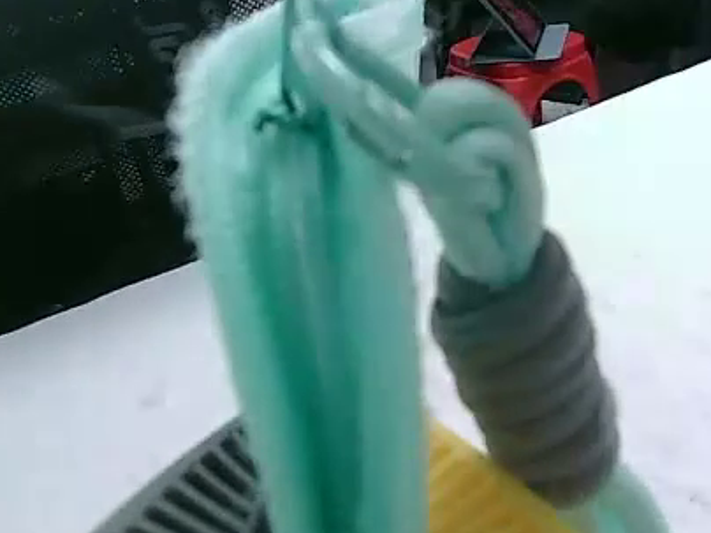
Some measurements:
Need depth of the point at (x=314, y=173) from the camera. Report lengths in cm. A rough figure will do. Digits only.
9
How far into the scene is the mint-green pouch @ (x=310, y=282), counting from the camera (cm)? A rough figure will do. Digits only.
9
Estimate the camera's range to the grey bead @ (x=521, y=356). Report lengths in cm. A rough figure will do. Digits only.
10
